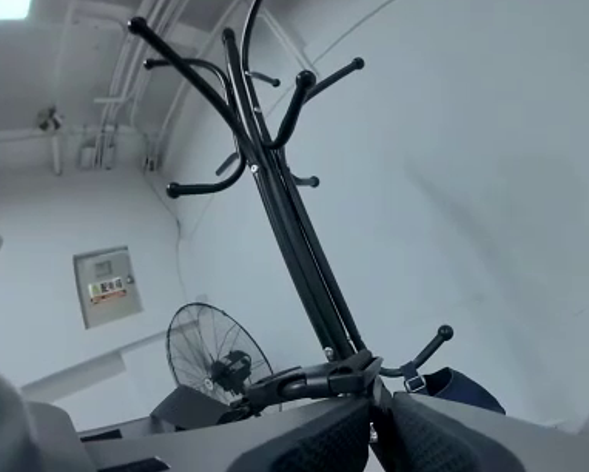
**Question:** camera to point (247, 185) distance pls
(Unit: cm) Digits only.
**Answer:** 148.6

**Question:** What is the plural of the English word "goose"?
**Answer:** Geese

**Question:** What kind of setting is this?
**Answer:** Indoor room with pale walls and exposed ceiling pipes

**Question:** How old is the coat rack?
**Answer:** I can't tell the coat rack's age from a photo.

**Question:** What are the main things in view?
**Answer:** Coat rack, fan, wall box, dark hanging item, gripper

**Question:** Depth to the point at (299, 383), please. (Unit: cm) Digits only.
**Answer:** 10.5

